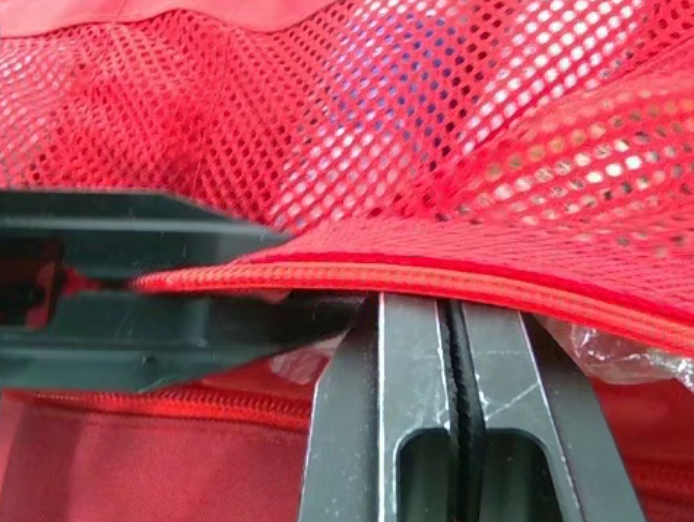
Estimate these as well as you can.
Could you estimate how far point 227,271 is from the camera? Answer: Close to 0.089 m.
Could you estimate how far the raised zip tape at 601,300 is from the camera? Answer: Close to 0.066 m.
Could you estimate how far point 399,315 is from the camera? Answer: Close to 0.070 m.
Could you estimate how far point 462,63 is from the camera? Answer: Close to 0.128 m.
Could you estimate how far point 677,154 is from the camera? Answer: Close to 0.098 m.
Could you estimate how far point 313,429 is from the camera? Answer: Close to 0.063 m.
